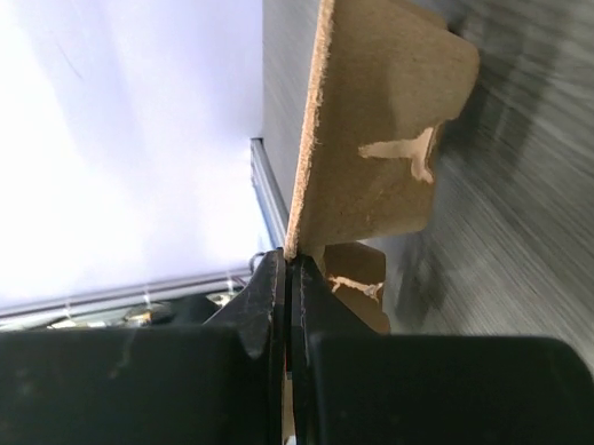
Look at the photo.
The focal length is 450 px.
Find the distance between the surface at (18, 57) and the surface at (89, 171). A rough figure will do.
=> 17 centimetres
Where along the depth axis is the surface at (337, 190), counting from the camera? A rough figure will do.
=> 13 centimetres
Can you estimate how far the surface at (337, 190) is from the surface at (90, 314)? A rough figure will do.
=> 75 centimetres
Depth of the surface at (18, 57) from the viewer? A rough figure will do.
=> 51 centimetres
